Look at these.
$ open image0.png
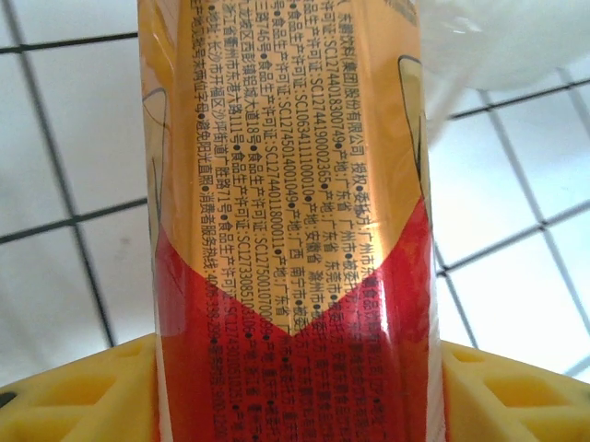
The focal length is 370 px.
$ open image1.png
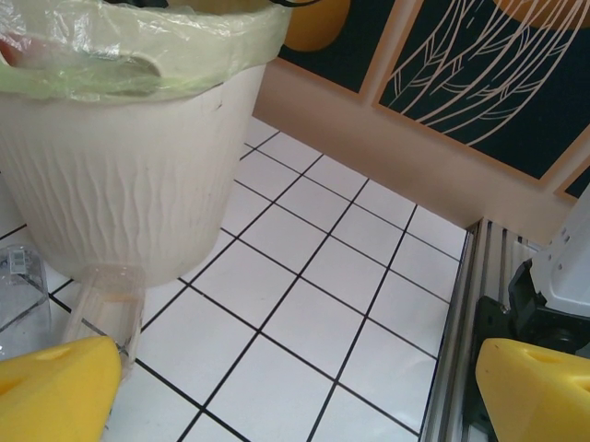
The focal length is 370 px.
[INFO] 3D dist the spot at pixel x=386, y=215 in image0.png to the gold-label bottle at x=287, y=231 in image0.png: 0.7 inches.
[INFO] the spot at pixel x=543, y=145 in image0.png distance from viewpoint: 11.5 inches.
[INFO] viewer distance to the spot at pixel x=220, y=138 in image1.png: 12.1 inches.
